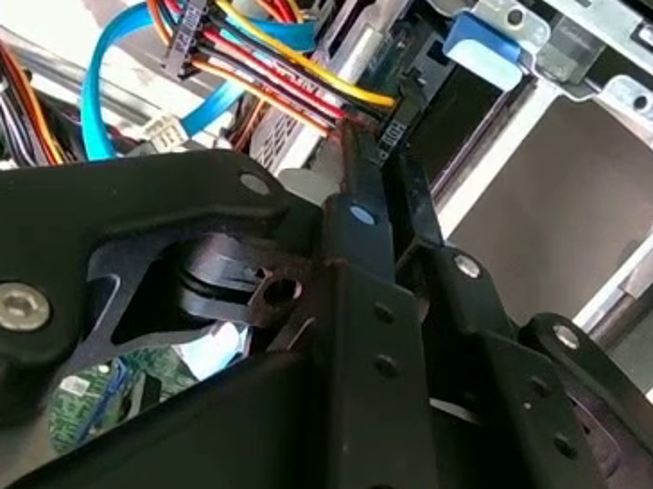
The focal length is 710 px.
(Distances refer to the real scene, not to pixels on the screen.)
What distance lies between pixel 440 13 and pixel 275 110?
0.070 metres

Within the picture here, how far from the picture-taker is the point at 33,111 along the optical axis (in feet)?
0.781

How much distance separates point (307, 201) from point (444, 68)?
5.2cm

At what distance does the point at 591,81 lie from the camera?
0.156 metres

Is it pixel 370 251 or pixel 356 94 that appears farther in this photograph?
pixel 356 94

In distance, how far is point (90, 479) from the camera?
6.4 centimetres

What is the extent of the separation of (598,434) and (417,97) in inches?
3.13

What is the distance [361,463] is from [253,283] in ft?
0.158

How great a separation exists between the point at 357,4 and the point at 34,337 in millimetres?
149

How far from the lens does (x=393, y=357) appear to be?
0.284 ft

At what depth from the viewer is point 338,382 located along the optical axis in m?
0.079

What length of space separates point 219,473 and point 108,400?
1.033 ft

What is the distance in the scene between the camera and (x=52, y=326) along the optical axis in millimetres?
71

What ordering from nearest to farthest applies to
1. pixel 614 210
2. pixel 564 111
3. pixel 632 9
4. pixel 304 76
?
1. pixel 632 9
2. pixel 304 76
3. pixel 614 210
4. pixel 564 111

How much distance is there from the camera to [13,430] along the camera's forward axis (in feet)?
0.232

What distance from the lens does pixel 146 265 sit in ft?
0.317

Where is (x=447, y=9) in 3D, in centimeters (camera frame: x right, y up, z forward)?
(2.5, 4.9, 14.6)

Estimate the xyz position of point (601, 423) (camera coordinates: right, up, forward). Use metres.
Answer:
(0.040, -0.026, 0.104)

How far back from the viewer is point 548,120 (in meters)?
0.267

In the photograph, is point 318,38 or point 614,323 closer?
point 614,323

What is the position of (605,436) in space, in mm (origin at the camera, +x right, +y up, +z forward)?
(40, -28, 104)

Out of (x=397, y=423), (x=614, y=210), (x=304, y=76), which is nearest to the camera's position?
(x=397, y=423)
